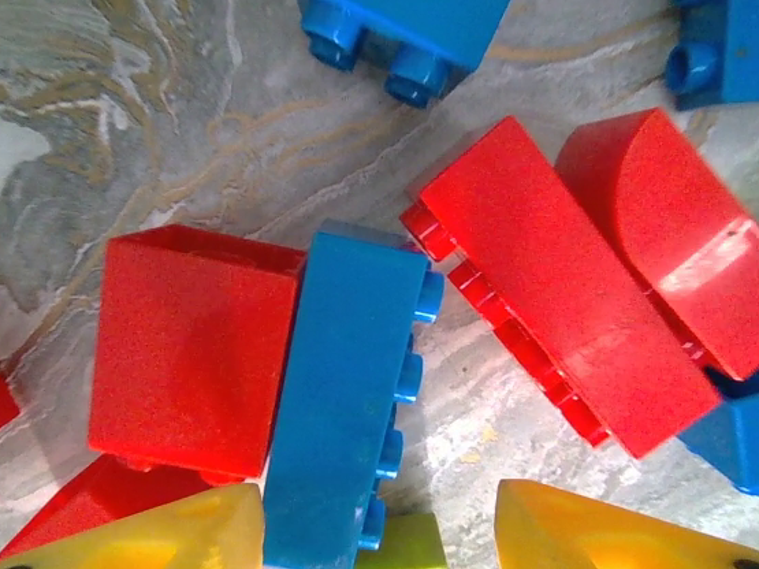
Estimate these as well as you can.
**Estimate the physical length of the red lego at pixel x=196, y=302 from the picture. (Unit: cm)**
I'd say 4.5 centimetres.

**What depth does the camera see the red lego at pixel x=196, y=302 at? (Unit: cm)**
Approximately 8.9 centimetres.

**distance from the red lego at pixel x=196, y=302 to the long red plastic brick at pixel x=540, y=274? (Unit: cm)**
Just about 5.7 centimetres.

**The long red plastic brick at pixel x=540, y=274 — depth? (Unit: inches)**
Roughly 3.5 inches from the viewpoint.

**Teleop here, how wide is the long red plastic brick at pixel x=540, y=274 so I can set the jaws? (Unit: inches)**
Around 1.0 inches across.

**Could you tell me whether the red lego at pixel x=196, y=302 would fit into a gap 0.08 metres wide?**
Yes

